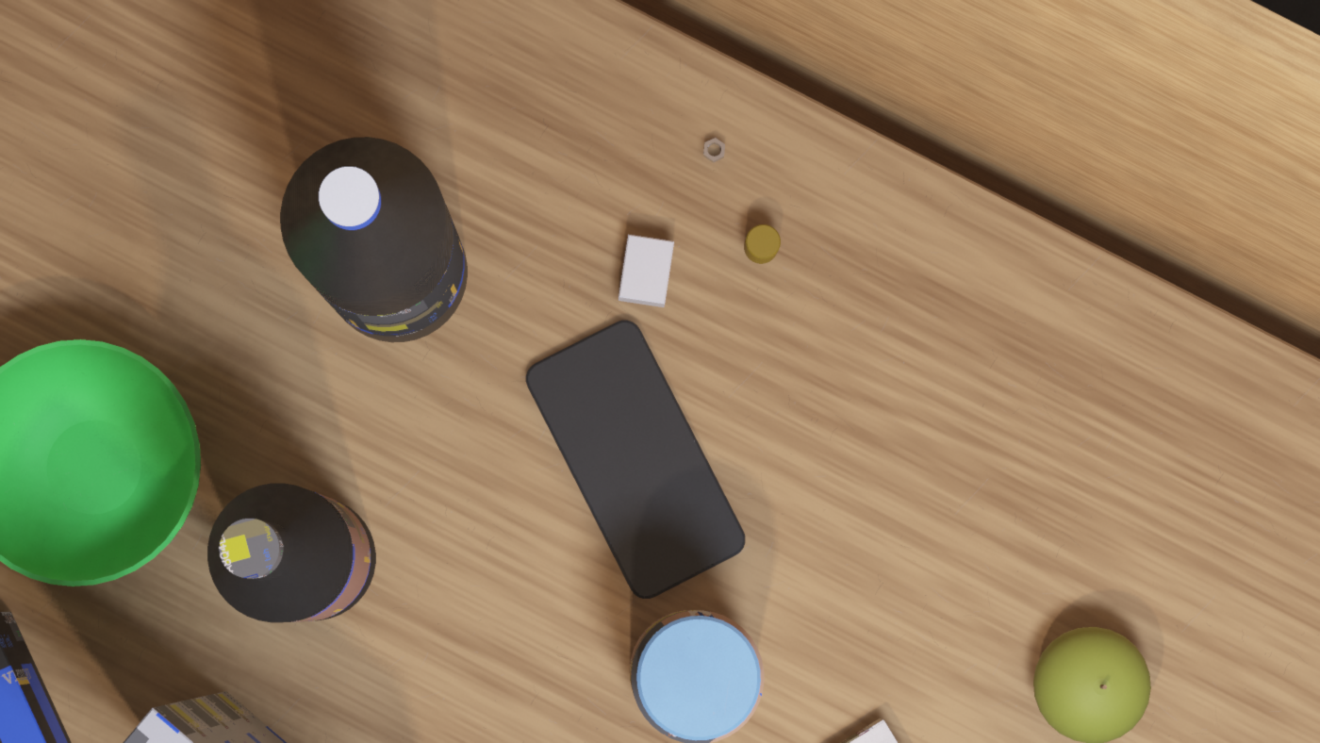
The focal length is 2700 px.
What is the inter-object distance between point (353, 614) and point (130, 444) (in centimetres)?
17.1

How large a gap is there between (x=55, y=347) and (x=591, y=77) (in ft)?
1.21

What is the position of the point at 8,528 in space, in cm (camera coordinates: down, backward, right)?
(9.5, -162.8, -39.2)

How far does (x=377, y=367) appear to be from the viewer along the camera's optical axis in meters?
1.67

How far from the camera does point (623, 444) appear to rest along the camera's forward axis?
1.66 m

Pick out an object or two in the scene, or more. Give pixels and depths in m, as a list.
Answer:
- jar (696, 676): 1.505 m
- bottle (289, 554): 1.402 m

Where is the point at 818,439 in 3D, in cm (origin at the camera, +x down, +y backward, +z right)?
(4.2, -166.8, 9.8)

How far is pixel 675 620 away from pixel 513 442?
0.21 meters

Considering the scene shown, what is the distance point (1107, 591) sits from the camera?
1664 mm

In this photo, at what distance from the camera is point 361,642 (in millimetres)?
1652

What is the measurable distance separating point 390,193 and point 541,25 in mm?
323

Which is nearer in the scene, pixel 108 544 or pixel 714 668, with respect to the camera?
pixel 714 668

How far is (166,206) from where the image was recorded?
1.67 metres

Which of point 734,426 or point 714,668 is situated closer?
point 714,668

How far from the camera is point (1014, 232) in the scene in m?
1.68

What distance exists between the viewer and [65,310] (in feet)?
5.47

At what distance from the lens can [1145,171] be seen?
154.0 cm
